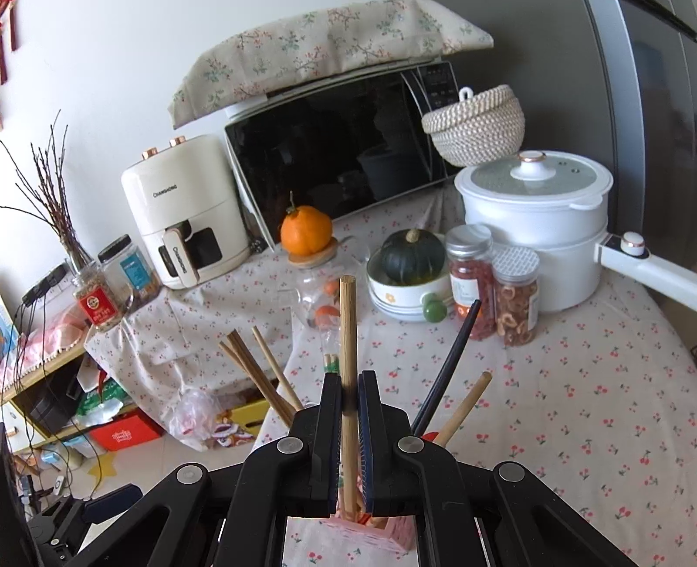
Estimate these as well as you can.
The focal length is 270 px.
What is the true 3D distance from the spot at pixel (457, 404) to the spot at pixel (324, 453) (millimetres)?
The spot at pixel (457, 404) and the spot at pixel (324, 453) are 320 millimetres apart.

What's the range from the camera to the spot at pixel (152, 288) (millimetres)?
The depth of the spot at pixel (152, 288) is 633 millimetres.

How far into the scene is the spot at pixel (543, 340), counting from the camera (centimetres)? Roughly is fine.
The distance from the camera to the spot at pixel (543, 340) is 38 centimetres.

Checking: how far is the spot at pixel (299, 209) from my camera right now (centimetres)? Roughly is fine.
The range from the camera to the spot at pixel (299, 209) is 47 centimetres.

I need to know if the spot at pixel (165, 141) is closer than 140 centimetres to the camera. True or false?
True

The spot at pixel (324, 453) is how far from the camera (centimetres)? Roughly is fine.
The depth of the spot at pixel (324, 453) is 7 centimetres.

